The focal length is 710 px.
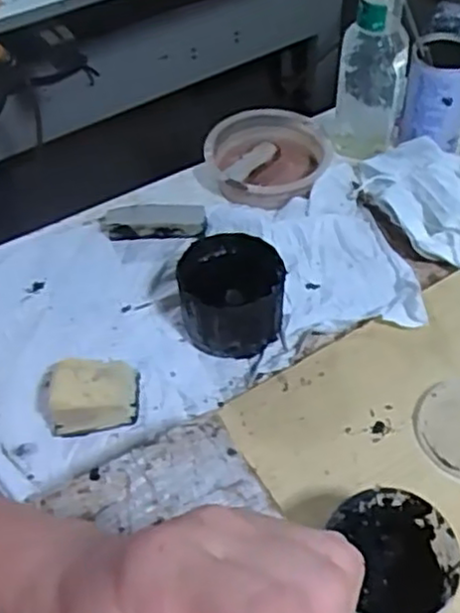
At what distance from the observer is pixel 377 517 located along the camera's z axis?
1.515 ft

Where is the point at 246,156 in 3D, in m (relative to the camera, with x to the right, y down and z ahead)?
(0.018, -0.158, 0.739)

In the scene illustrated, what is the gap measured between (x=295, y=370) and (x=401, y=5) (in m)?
0.354

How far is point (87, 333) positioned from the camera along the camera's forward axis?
622mm

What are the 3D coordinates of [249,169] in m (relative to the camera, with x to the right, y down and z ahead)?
(0.021, -0.144, 0.734)

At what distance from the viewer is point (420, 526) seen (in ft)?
1.454

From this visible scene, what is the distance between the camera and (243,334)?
58.3 cm

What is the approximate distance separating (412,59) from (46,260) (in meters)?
0.399

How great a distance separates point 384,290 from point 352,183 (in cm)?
12.5

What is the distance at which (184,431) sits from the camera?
472 mm

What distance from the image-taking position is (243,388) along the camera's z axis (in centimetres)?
58.1

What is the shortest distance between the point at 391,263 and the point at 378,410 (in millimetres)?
169

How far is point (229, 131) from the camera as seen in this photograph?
0.744 meters

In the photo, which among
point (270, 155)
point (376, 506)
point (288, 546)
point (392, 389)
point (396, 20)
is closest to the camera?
point (288, 546)

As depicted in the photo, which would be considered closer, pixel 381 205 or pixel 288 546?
pixel 288 546

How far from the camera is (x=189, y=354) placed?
1.986 ft

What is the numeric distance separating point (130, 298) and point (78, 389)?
0.125 meters

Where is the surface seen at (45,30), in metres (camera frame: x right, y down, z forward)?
(-0.258, -0.388, 0.996)

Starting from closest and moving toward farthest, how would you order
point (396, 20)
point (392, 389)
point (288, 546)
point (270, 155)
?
point (288, 546)
point (392, 389)
point (396, 20)
point (270, 155)

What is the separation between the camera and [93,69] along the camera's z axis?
1.479 meters

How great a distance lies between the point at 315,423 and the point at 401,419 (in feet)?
0.219

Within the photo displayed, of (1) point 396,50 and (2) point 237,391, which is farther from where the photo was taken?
(1) point 396,50

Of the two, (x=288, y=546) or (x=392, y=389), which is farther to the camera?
(x=392, y=389)
